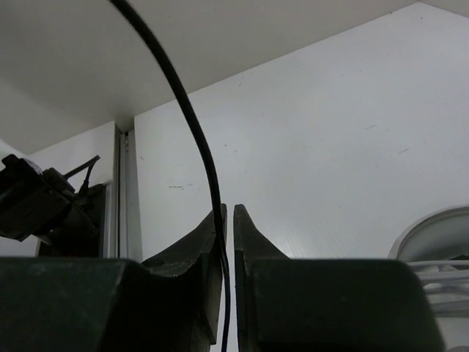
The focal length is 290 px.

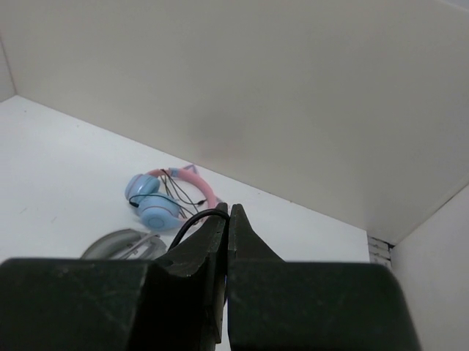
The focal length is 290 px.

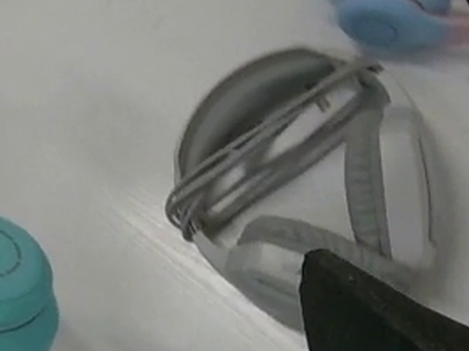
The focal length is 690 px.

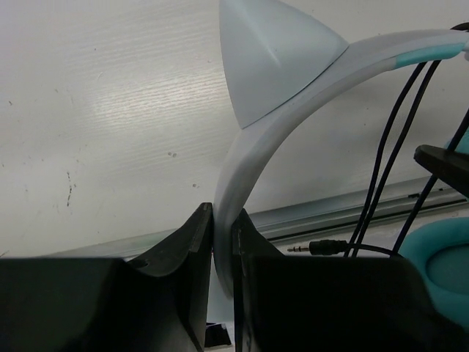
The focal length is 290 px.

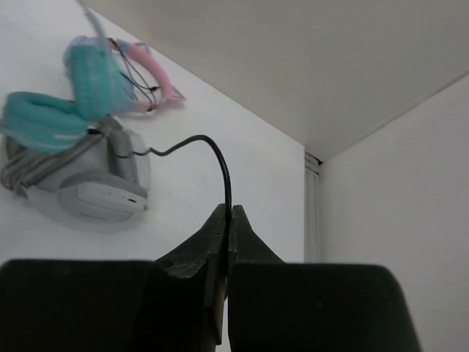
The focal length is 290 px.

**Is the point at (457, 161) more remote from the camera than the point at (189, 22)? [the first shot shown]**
no

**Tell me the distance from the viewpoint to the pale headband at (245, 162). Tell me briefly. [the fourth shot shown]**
Around 10.8 centimetres.

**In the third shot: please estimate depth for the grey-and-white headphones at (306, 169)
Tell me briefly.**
About 56.3 centimetres from the camera.

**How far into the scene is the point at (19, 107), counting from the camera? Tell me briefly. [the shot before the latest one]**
Maybe 29.4 centimetres.

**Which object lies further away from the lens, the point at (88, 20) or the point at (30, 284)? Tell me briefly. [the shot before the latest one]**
The point at (88, 20) is farther.

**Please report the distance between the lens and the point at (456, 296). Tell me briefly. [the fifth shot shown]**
About 47.7 centimetres.

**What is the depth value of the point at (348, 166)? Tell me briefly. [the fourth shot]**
30.7 centimetres.

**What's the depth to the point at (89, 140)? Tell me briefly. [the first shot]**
Maybe 59.3 centimetres.

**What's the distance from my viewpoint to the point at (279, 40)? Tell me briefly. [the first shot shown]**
Maybe 61.5 centimetres.

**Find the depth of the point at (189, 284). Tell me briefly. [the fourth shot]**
I'd estimate 7.5 centimetres.

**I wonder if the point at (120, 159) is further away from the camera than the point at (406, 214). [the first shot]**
yes

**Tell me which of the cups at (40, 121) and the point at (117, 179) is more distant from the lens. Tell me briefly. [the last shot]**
Probably the point at (117, 179).

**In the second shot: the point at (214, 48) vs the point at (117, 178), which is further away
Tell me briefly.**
The point at (117, 178), it's more distant.

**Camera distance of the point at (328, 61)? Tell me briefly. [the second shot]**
The point at (328, 61) sits about 55.6 centimetres away.

